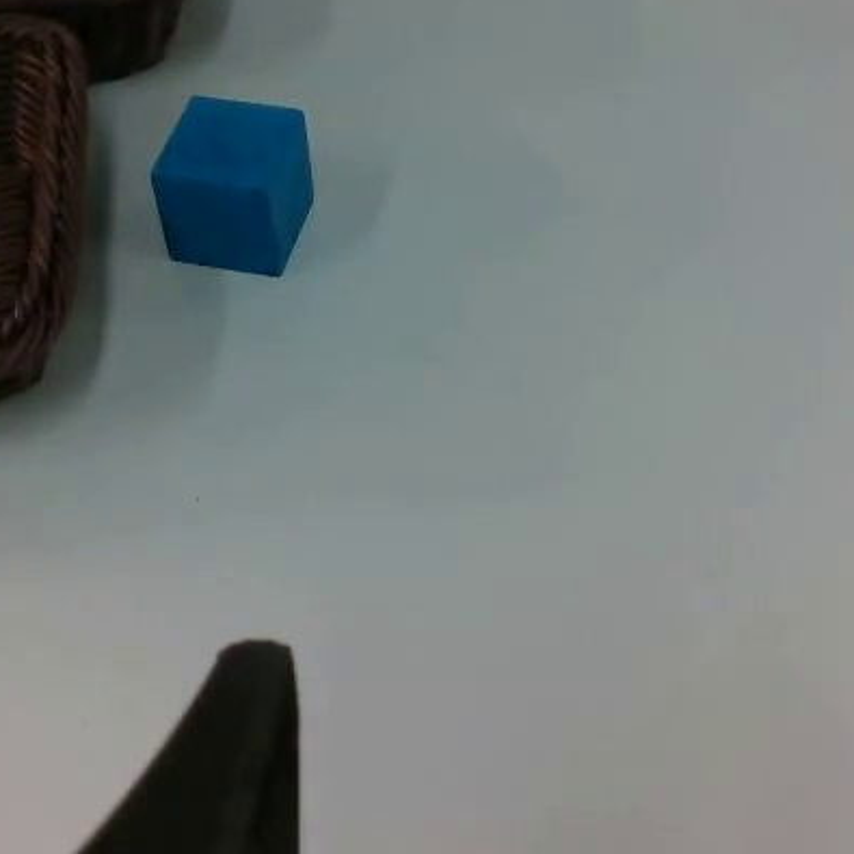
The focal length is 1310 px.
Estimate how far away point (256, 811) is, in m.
0.086
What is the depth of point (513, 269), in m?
0.532
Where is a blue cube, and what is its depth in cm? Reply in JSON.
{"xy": [232, 174], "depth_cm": 50.7}
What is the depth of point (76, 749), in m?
0.413
